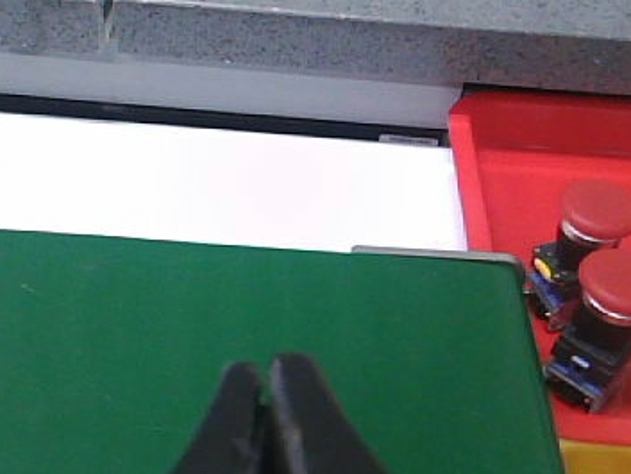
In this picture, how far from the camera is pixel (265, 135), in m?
0.576m
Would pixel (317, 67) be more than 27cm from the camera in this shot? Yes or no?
yes
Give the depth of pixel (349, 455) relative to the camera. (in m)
0.090m
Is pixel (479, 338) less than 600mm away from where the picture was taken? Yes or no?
yes
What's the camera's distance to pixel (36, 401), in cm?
33.4cm
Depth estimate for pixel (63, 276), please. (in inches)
14.9in
